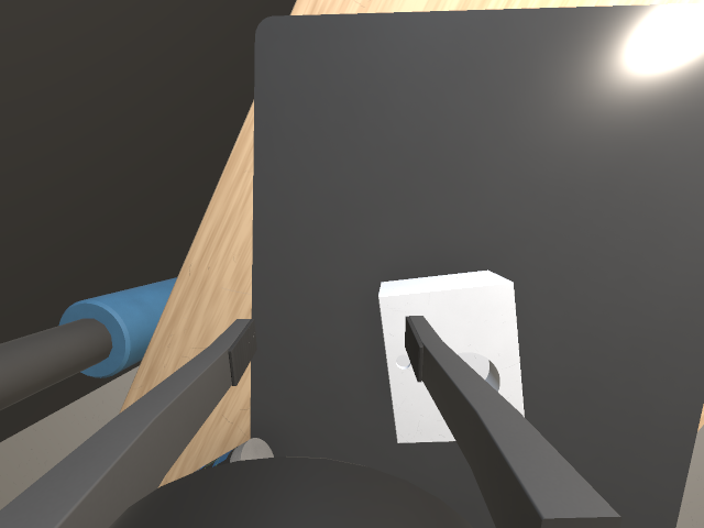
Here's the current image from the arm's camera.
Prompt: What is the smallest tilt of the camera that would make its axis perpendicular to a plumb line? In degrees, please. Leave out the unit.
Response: 79

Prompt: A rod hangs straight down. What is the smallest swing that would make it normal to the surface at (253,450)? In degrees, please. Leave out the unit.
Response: 90

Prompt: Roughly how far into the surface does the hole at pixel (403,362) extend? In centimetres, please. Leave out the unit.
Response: 0.4

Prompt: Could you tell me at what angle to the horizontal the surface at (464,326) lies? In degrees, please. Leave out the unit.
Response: 0

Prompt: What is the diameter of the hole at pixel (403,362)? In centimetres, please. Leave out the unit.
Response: 1.2

